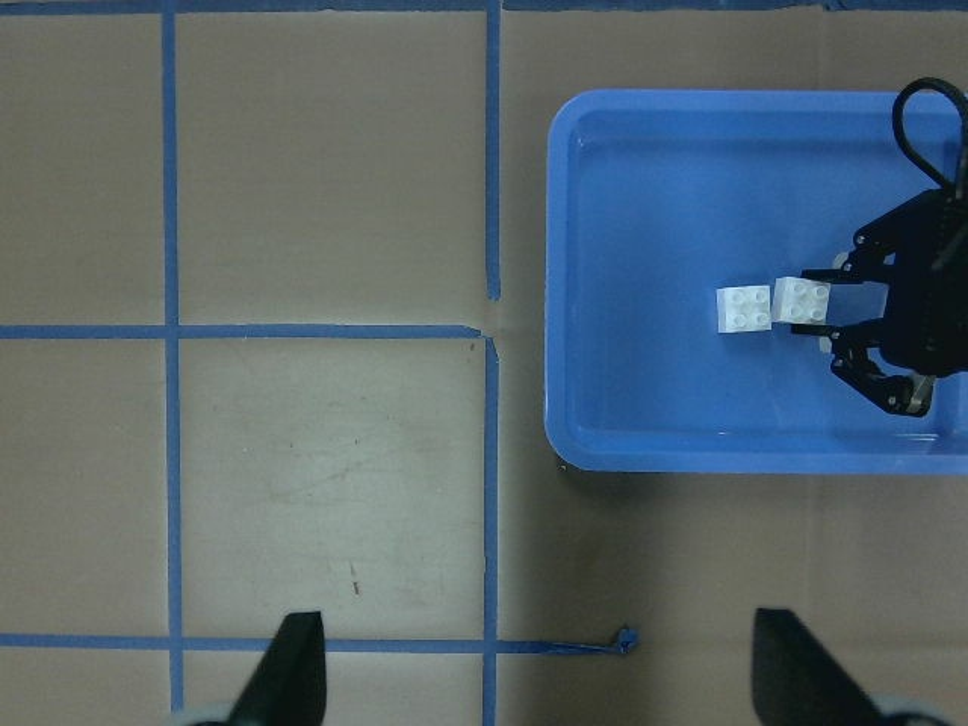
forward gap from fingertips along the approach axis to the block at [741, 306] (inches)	14
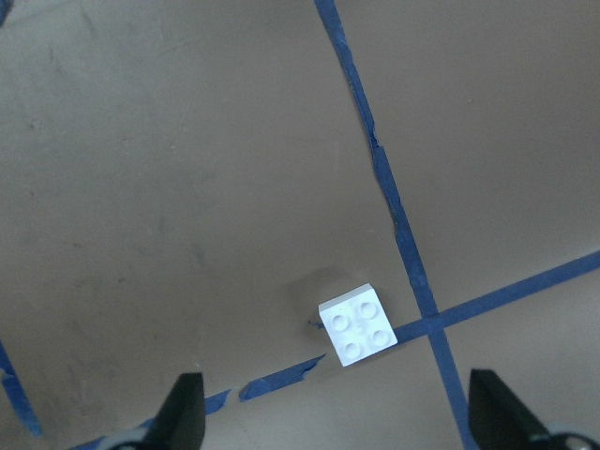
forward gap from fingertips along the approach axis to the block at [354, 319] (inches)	3
